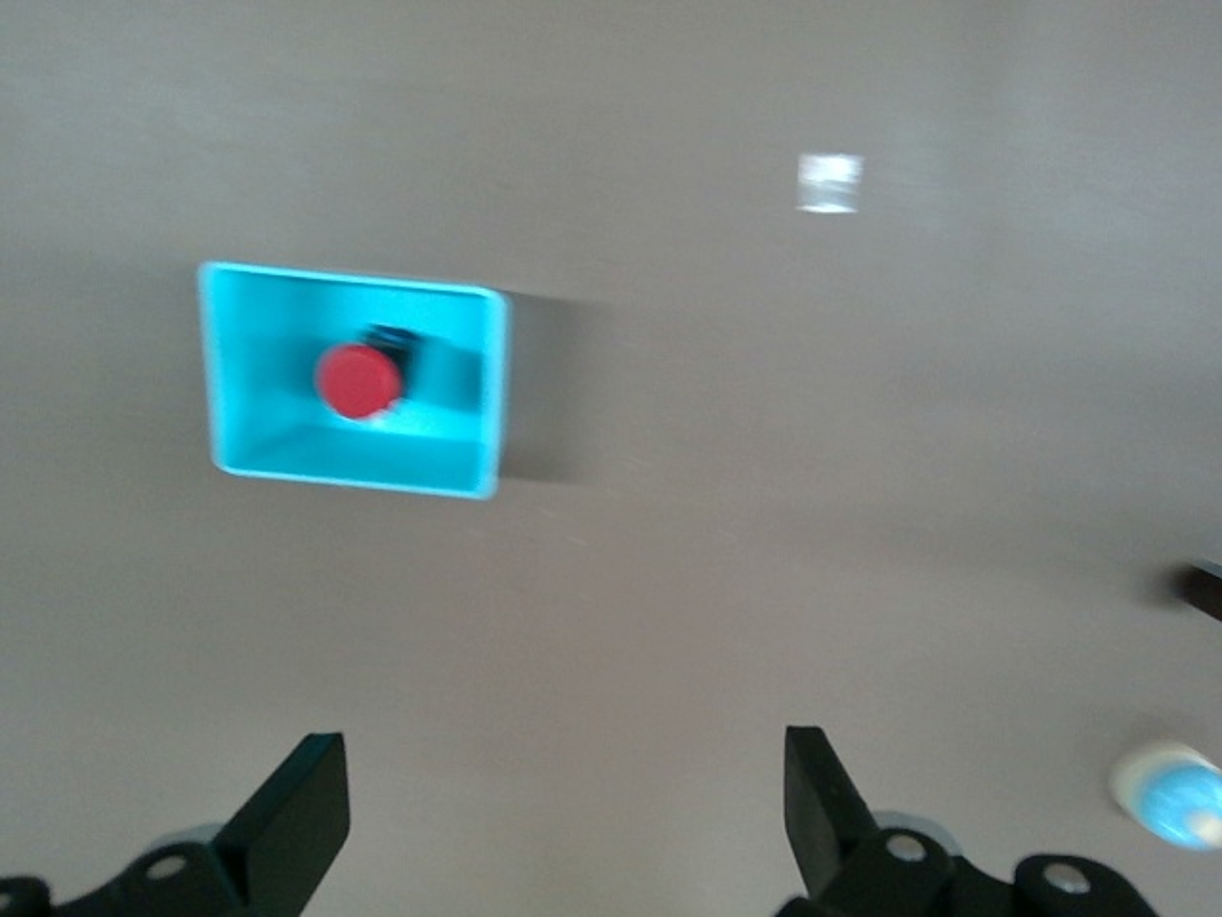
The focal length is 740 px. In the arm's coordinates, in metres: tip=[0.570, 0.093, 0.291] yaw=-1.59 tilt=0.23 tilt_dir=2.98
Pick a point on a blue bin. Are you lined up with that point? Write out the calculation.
Blue bin: pixel (273, 319)
Where the gripper would land: (614, 416)
Offset right in the image ≈ -0.189 m
Offset up in the image ≈ 0.062 m
Image right, in the arm's axes = (cos(yaw), sin(yaw)) = (cos(-1.59), sin(-1.59)) = (-0.019, -1.000)
Image up, in the arm's axes = (-sin(yaw), cos(yaw)) = (1.000, -0.019)
Move = offset right · image right + offset up · image up = -0.189 · (-0.019, -1.000) + 0.062 · (1.000, -0.019) = (0.066, 0.188) m
New position = tip + move = (0.570, 0.093) + (0.066, 0.188) = (0.636, 0.281) m
Distance to move = √(0.066² + 0.188²) = 0.199 m
Lined up (within 0.02 m)? 0.199 ≥ 0.02, so no
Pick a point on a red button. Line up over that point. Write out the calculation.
Red button: pixel (358, 381)
Where the gripper would land: (614, 416)
Offset right in the image ≈ -0.121 m
Offset up in the image ≈ 0.040 m
Image right, in the arm's axes = (cos(yaw), sin(yaw)) = (cos(-1.59), sin(-1.59)) = (-0.019, -1.000)
Image up, in the arm's axes = (-sin(yaw), cos(yaw)) = (1.000, -0.019)
Move = offset right · image right + offset up · image up = -0.121 · (-0.019, -1.000) + 0.040 · (1.000, -0.019) = (0.042, 0.120) m
New position = tip + move = (0.570, 0.093) + (0.042, 0.120) = (0.612, 0.213) m
Distance to move = √(0.042² + 0.120²) = 0.127 m
Lined up to begin with (within 0.02 m)? 0.127 ≥ 0.02, so no
